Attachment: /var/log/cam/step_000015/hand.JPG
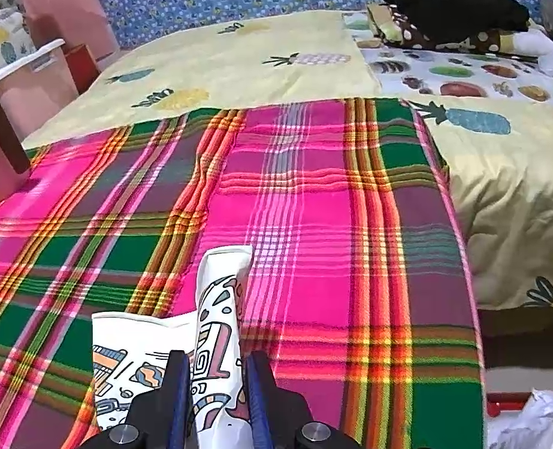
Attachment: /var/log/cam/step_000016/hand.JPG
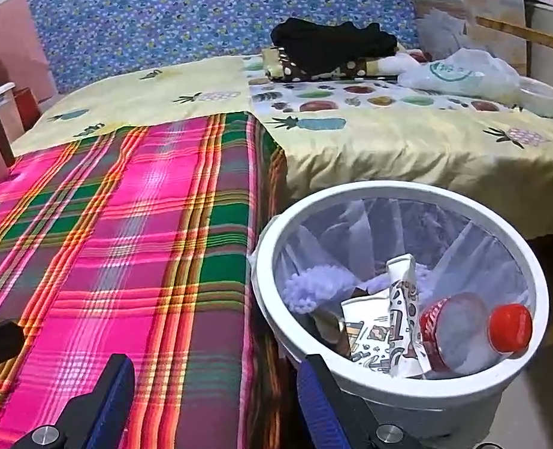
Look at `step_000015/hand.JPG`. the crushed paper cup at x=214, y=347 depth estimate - 0.113 m
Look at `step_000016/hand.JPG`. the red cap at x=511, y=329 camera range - 0.189 m
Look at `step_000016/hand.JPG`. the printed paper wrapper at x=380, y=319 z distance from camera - 0.262 m
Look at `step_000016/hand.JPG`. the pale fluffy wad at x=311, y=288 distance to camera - 0.275 m
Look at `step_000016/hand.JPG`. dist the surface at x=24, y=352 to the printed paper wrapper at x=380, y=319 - 0.269 m
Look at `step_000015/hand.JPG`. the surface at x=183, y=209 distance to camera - 0.266 m
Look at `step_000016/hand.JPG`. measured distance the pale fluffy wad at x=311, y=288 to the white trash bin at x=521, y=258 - 0.191 m
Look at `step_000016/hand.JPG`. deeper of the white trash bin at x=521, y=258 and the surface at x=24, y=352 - the white trash bin at x=521, y=258
